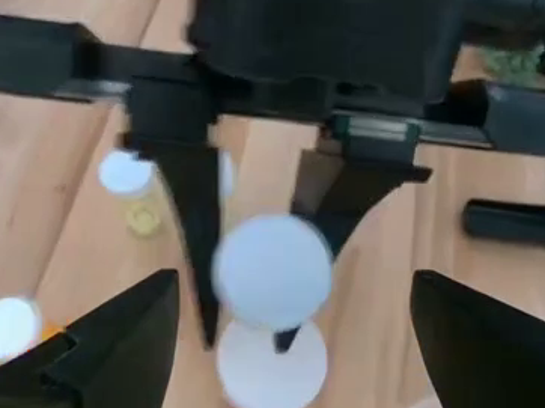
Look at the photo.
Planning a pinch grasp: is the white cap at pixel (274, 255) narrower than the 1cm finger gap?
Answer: nope
